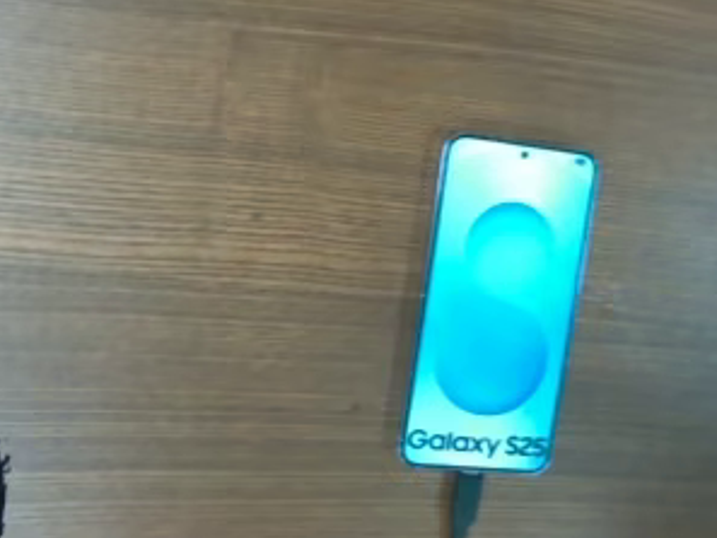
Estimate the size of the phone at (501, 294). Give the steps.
Real span ≈ 14.3 cm
Edge pixels: (476, 468), (523, 146)
Span in pixels = √((523 - 476)² + (468 - 146)²) = 325 px
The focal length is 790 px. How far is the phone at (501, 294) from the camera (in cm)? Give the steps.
Distance = focal length · real span / span in pixels = 790 · 14.3 / 325 = 34.8 cm
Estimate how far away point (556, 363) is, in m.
0.347
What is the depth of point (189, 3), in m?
0.311
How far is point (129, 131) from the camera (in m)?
0.311
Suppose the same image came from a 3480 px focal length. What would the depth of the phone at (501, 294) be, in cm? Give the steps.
Distance = focal length · real span / span in pixels = 3480 · 14.3 / 325 = 153.1 cm
